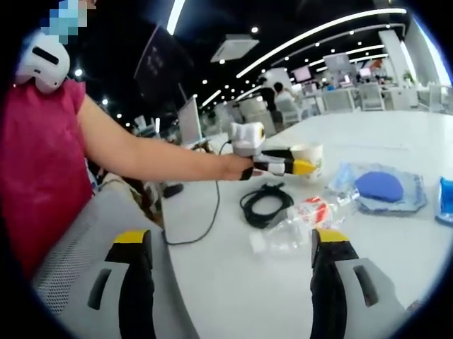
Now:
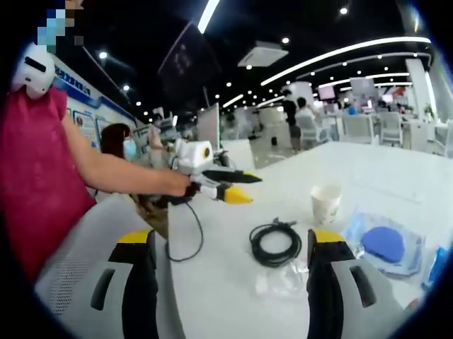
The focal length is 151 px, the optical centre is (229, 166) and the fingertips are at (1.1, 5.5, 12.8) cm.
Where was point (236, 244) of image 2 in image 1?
[229, 214]
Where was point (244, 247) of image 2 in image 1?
[237, 215]
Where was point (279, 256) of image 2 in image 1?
[271, 216]
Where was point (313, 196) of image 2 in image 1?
[294, 152]
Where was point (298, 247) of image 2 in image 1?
[290, 204]
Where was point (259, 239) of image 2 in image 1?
[250, 205]
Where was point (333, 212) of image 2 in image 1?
[318, 164]
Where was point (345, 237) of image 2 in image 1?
[335, 187]
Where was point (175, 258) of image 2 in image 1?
[173, 242]
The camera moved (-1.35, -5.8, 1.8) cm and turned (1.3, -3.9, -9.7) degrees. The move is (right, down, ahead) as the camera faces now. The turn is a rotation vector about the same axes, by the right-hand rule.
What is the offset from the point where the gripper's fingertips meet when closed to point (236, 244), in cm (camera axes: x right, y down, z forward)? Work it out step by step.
Match in image 1: (229, 214)
Lens distortion: too large to triangulate
Depth by eye ≈ 30.3 cm
Right of the camera ≈ 1.4 cm
Down from the camera ≈ 17.5 cm
From the fingertips = (right, down, depth) - fingertips = (1.4, 17.5, 30.3) - (1.1, 5.5, 12.8) = (0.3, 12.0, 17.5) cm
Is that point where the fingertips would close? no
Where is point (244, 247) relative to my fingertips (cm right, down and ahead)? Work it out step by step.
Match in image 1: (237, 215)
Lens distortion: too large to triangulate
Depth by eye ≈ 28.9 cm
Right of the camera ≈ 3.2 cm
Down from the camera ≈ 17.5 cm
From the fingertips = (right, down, depth) - fingertips = (3.2, 17.5, 28.9) - (1.1, 5.5, 12.8) = (2.1, 12.0, 16.1) cm
Is that point where the fingertips would close? no
